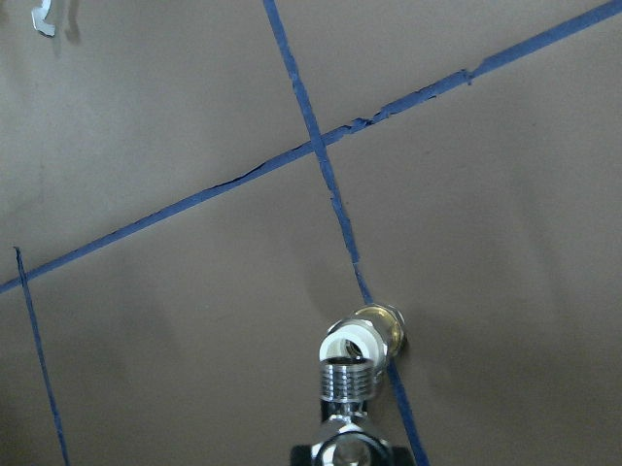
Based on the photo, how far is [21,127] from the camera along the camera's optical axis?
0.53 m

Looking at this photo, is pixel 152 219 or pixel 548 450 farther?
pixel 152 219

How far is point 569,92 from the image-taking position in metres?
0.30

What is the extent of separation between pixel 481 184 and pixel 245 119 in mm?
209

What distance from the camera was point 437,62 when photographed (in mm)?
335

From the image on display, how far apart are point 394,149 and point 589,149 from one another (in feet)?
0.43

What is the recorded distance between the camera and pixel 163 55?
1.440 ft

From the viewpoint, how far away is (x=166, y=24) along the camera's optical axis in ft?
1.43

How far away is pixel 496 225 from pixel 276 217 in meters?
0.18

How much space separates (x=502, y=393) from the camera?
1.052ft

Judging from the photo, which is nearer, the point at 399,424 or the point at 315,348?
the point at 399,424

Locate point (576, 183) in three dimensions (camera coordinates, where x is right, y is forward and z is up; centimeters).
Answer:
(17.7, 30.0, 3.2)

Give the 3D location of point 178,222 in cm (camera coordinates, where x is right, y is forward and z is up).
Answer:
(-13.0, 43.5, 0.8)

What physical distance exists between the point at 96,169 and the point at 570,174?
44.1 centimetres

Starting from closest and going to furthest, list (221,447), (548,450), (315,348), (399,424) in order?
(548,450) < (399,424) < (315,348) < (221,447)

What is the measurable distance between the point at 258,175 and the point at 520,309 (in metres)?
0.24

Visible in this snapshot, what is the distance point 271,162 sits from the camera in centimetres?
39.3

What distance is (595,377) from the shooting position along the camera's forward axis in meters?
0.30

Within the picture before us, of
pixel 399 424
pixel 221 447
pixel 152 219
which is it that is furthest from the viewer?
pixel 152 219

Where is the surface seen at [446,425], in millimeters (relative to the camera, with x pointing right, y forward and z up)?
(101, 337, -146)

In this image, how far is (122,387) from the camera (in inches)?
18.44

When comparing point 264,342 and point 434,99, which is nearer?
point 434,99

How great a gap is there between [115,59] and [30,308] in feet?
0.99
